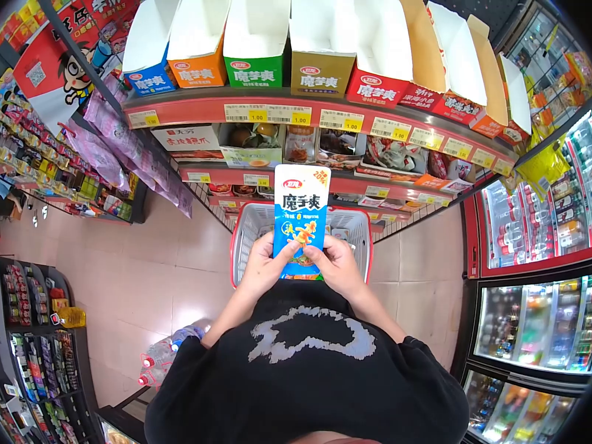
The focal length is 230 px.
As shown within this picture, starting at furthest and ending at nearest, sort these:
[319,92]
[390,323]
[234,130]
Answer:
1. [234,130]
2. [390,323]
3. [319,92]

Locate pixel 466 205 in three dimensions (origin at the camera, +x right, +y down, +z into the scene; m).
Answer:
(1.450, -0.138, 1.528)

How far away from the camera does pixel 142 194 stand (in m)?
1.362

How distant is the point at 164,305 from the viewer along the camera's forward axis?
129.0 cm

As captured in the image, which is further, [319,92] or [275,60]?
[319,92]

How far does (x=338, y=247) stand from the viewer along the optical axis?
1.010ft

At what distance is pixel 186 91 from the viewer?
26.7 centimetres

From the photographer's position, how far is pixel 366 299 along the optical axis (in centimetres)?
31.8

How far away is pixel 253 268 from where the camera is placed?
0.996 ft

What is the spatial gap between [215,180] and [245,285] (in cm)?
44.9

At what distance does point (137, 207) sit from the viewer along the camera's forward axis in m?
1.341

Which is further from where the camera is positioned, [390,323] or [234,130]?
[234,130]

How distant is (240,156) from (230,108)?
173 millimetres

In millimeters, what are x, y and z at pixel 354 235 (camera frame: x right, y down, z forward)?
(222, 52, 850)

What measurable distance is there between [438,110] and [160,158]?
0.562m

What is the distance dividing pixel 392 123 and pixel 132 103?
0.409 m

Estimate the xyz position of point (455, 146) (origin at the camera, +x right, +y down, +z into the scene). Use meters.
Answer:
(0.268, -0.124, 0.295)

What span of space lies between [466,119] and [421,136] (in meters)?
0.105

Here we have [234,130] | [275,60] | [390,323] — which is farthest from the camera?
[234,130]

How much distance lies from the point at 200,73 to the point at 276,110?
0.387ft

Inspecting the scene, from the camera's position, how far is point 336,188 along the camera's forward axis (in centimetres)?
73.9

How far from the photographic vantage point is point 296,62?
8.27 inches
